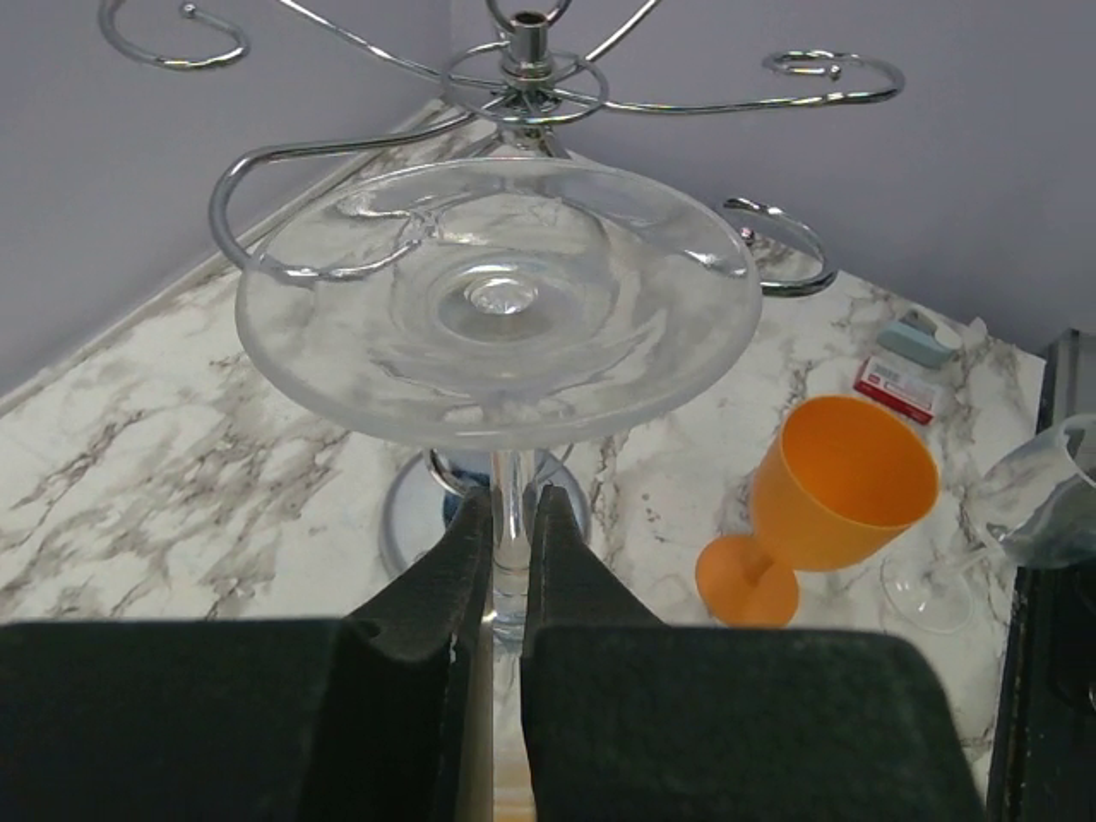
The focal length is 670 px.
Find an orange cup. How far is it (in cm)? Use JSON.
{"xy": [846, 478], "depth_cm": 39.8}
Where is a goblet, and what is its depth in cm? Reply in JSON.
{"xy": [1030, 509], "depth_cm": 37.9}
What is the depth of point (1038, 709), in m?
0.445
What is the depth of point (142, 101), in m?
0.498
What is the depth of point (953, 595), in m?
0.492
